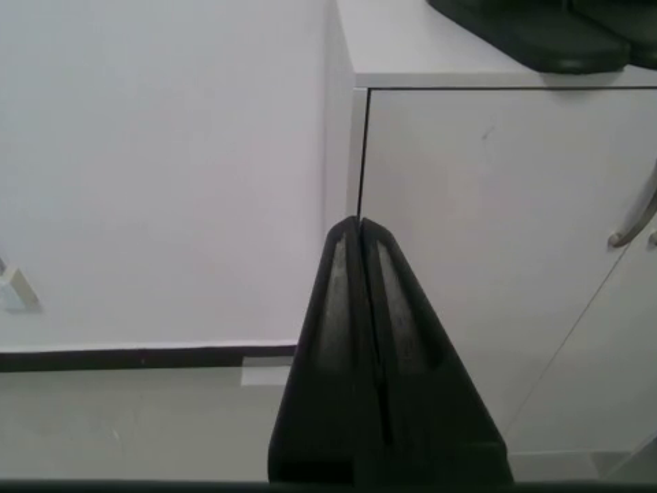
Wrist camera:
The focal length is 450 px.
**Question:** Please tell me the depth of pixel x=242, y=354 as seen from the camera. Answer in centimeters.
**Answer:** 100.0

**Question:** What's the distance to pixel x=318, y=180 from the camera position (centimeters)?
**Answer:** 69.5

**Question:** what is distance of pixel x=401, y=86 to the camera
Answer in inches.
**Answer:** 11.9

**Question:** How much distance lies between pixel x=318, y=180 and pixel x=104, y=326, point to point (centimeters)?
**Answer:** 57.4

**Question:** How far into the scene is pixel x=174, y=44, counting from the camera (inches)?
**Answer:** 22.2

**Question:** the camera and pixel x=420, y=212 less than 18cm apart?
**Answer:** No.

